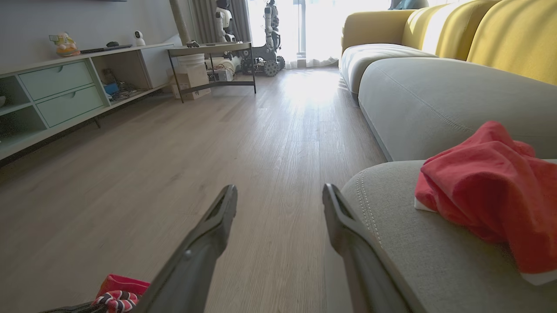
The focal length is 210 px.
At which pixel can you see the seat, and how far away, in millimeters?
(413, 252), 220 millimeters

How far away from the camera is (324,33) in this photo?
3.412 meters

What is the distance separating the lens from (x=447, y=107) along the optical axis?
1.848ft

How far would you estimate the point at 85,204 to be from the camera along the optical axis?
88.3 cm

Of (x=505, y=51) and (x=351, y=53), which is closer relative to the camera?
(x=505, y=51)

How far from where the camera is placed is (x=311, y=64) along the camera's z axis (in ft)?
11.850

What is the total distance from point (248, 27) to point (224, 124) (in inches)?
98.86

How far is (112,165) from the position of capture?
1164mm

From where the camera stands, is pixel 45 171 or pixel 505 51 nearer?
pixel 505 51

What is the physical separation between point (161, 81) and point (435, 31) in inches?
93.09

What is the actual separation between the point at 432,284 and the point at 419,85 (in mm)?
761

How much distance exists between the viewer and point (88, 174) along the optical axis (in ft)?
3.584

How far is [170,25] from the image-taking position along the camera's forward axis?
8.952ft

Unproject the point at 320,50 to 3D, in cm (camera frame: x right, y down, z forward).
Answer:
(69.7, -173.8, 353.0)

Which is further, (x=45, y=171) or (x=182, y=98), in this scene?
(x=182, y=98)

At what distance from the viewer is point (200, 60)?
2.253 m

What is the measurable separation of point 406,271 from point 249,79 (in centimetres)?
307.2

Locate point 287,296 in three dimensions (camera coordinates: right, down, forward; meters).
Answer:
(0.024, 0.337, 0.518)
